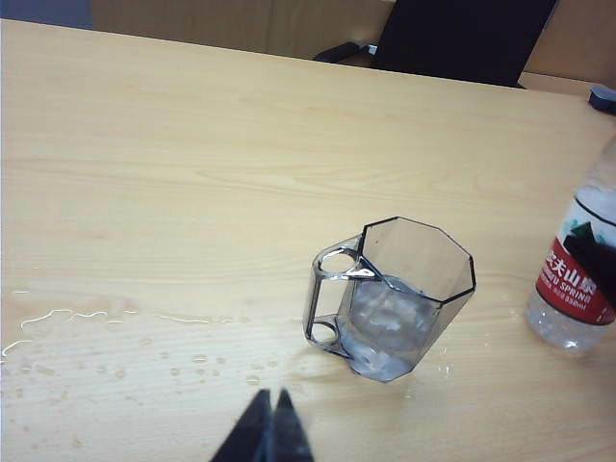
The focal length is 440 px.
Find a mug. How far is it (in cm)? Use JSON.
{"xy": [395, 298], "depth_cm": 26.2}
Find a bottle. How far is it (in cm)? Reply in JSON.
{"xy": [573, 289], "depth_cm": 35.8}
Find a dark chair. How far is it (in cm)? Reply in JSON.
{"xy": [462, 38], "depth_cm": 137.1}
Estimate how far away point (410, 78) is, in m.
0.862
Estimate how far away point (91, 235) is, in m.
0.377
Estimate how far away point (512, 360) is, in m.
0.367
